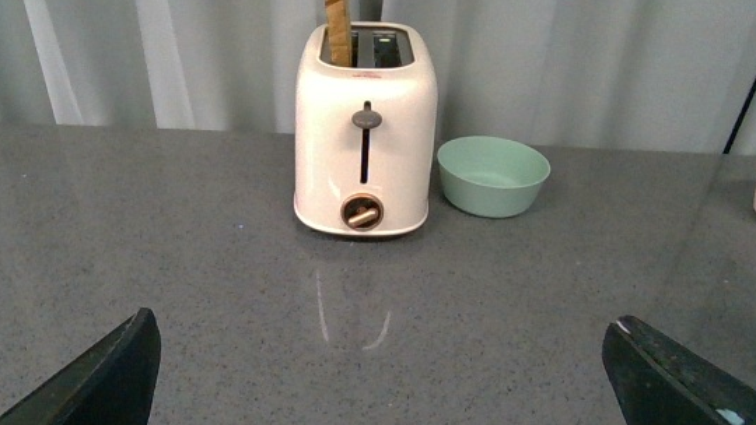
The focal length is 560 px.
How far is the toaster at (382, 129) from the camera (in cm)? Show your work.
Physical size ≈ 12.3 cm
Opposite edges: (295, 129), (434, 130)
Size in the image = √((434 − 295)² + (130 − 129)²) = 139 px
Depth = focal length × physical size ÷ size in the image = 560 × 12.3 ÷ 139 = 49.6 cm
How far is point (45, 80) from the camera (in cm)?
75.9
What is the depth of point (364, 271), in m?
0.513
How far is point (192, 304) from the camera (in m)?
0.473
